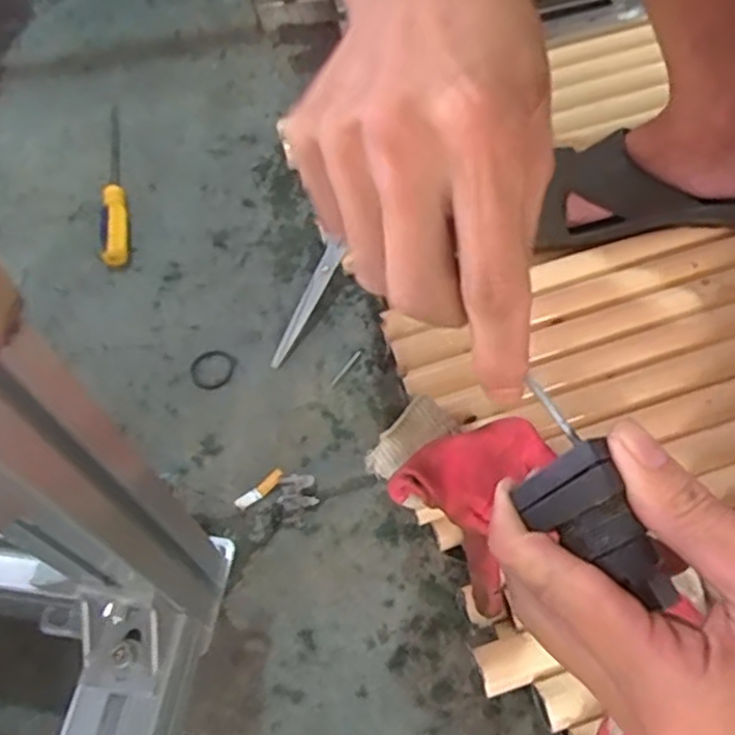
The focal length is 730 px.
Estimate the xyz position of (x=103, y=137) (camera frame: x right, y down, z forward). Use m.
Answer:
(-0.264, -0.231, 0.750)

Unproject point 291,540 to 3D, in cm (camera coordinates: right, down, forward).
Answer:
(-5.3, 12.1, 50.7)

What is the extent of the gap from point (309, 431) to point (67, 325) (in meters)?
0.247

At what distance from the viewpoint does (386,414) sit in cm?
55.1

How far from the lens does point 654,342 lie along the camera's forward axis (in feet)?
1.665

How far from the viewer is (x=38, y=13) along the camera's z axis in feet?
2.833

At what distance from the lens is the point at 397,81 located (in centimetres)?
20.0

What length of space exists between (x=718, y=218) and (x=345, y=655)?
0.415 m

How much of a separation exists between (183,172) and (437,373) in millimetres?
361

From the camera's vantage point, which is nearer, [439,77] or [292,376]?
[439,77]

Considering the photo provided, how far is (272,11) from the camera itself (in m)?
0.805

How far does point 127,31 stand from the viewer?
84.4cm

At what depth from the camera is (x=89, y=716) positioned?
1.079 feet

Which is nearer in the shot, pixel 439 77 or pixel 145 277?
pixel 439 77

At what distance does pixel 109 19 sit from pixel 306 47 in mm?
244

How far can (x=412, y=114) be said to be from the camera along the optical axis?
0.193 m

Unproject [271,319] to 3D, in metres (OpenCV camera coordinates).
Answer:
(-0.080, -0.040, 0.614)

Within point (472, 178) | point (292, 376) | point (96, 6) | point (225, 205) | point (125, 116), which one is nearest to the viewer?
point (472, 178)

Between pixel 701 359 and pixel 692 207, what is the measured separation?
12.1cm

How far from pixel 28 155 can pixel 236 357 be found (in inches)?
13.19

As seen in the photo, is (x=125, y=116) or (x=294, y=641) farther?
(x=125, y=116)

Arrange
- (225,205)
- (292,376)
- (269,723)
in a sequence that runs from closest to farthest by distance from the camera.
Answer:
(269,723) < (292,376) < (225,205)

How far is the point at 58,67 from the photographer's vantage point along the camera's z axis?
32.04 inches
